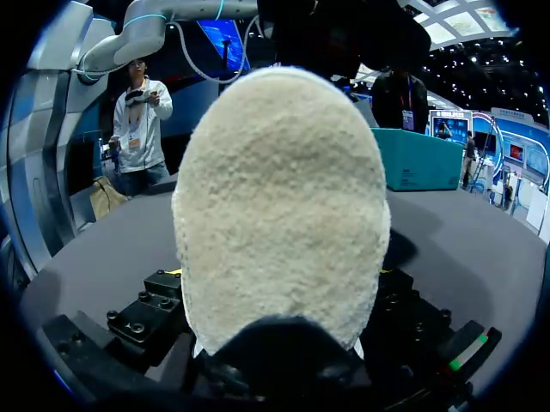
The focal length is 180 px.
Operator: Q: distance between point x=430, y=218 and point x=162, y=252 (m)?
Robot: Close to 0.383 meters.
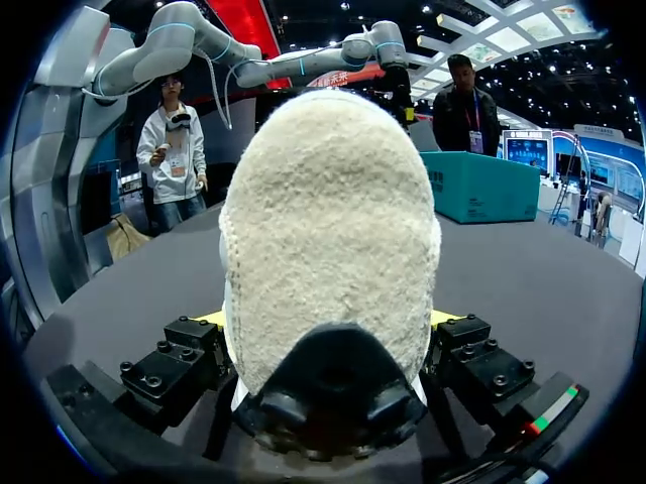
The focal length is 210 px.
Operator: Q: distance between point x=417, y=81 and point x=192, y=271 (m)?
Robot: Close to 6.004 meters.
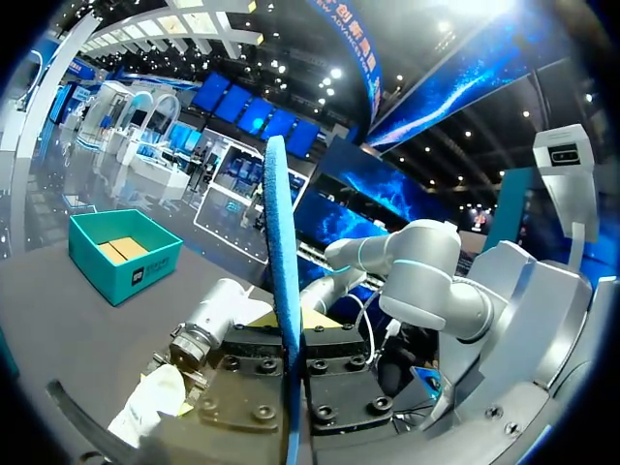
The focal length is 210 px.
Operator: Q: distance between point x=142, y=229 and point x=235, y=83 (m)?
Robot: Close to 7.020 meters.
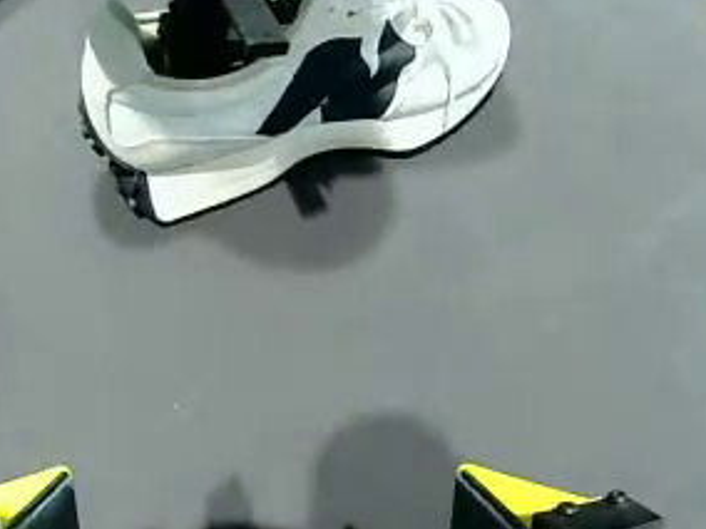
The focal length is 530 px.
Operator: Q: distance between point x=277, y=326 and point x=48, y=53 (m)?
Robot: Close to 0.315 meters.
